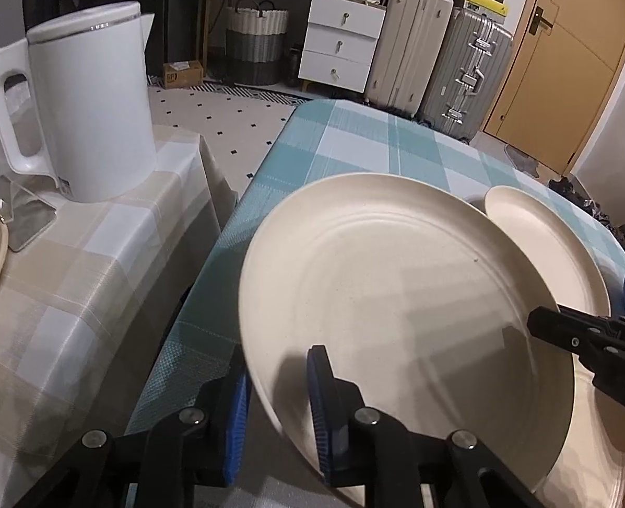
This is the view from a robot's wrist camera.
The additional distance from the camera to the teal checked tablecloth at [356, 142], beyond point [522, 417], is 28.8 cm.
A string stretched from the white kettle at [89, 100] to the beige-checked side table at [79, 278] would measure 24.4 cm.
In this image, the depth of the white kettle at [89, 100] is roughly 31.9 cm.
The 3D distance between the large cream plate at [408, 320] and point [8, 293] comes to 45.0 cm.
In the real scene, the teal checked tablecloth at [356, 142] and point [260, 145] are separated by 118.6 cm, point to point.
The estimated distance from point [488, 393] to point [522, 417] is 3.0 cm.
